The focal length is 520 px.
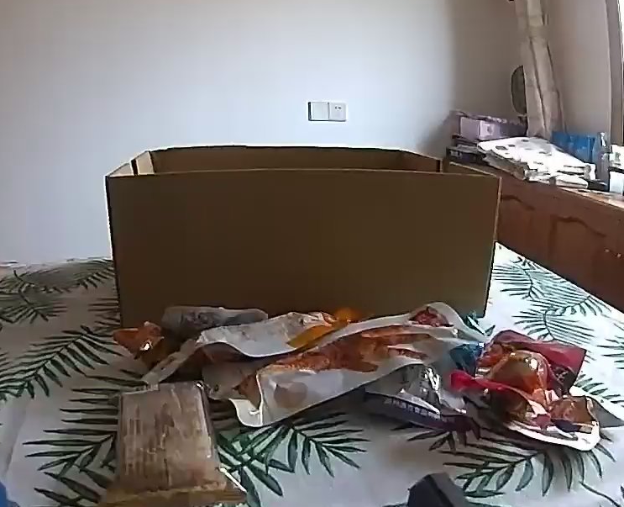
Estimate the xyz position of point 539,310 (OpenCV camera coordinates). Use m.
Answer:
(0.224, 0.047, 0.467)

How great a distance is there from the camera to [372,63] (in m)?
2.270

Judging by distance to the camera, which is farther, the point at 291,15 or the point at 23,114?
the point at 291,15

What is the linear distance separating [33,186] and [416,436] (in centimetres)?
218.7

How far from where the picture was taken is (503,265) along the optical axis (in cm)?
60.4

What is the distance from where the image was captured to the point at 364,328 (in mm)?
325

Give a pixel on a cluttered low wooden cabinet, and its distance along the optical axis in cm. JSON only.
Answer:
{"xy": [610, 239], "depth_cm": 144.9}

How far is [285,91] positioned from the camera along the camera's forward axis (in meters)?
2.206

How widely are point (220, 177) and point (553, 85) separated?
2169 millimetres

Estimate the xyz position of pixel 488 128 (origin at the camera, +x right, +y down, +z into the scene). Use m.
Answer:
(0.806, -0.575, 2.193)

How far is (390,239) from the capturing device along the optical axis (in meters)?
0.393

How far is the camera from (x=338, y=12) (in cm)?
216.7

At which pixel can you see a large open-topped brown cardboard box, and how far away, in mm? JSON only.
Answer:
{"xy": [302, 239], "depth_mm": 379}

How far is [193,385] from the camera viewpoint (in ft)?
0.873

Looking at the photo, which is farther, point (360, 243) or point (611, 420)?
point (360, 243)

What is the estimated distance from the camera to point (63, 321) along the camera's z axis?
390mm

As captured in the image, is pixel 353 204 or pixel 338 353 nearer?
pixel 338 353

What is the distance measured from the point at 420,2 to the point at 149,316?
7.719 feet

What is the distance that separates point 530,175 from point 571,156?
0.279 meters
